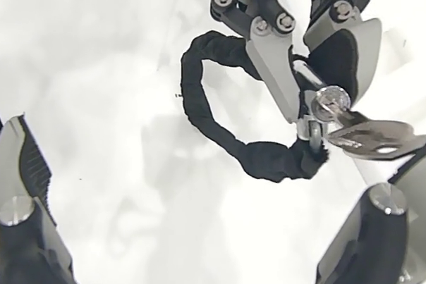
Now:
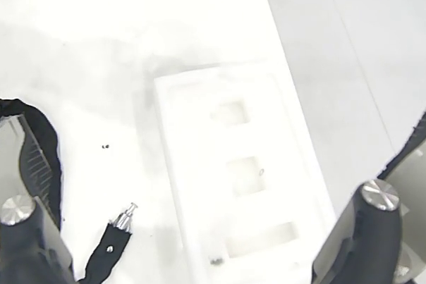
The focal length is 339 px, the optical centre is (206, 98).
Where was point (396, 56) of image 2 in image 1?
out of view
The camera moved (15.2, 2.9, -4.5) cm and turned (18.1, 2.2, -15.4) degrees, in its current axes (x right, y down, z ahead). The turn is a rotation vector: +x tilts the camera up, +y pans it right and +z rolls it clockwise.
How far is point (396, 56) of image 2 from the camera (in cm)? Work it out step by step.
Match in image 1: out of view, so can't triangulate
Depth by eye ≈ 135.8 cm
